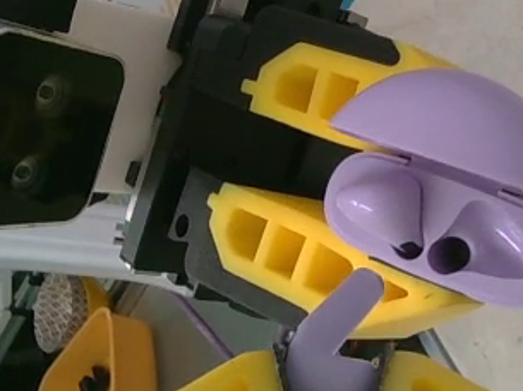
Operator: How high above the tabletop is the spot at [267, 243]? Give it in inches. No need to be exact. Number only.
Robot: 12
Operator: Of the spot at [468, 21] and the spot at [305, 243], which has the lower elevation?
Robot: spot at [468, 21]
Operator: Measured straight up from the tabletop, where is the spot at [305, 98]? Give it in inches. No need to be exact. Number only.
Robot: 12
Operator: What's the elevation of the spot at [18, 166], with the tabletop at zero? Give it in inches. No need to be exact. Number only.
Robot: 14
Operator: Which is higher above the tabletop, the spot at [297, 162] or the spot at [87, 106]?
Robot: spot at [87, 106]
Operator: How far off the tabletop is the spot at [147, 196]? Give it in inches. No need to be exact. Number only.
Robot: 13
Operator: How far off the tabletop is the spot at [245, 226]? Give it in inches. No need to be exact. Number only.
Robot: 12
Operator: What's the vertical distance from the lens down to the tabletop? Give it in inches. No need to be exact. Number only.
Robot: 16
